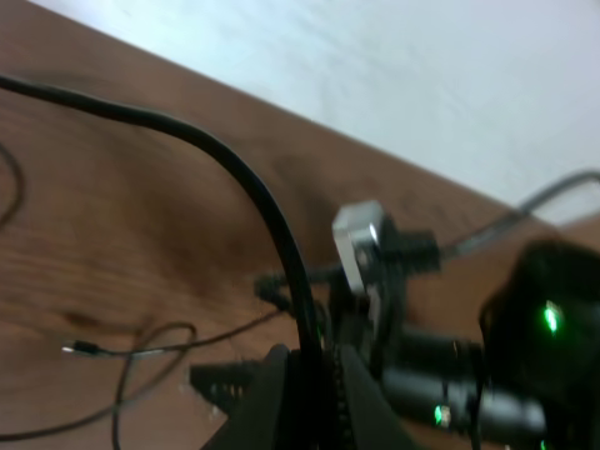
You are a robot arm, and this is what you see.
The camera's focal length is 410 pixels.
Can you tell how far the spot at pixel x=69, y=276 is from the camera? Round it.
The spot at pixel x=69, y=276 lies at roughly 0.38 m from the camera.
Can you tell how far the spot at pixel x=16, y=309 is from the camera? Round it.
The spot at pixel x=16, y=309 lies at roughly 0.35 m from the camera.
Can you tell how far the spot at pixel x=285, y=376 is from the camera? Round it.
The spot at pixel x=285, y=376 lies at roughly 0.08 m from the camera.
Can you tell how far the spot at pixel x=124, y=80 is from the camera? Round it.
The spot at pixel x=124, y=80 lies at roughly 0.48 m from the camera.
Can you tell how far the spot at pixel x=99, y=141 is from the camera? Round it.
The spot at pixel x=99, y=141 lies at roughly 0.44 m from the camera.
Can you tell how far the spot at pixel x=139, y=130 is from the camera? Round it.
The spot at pixel x=139, y=130 lies at roughly 0.47 m from the camera.
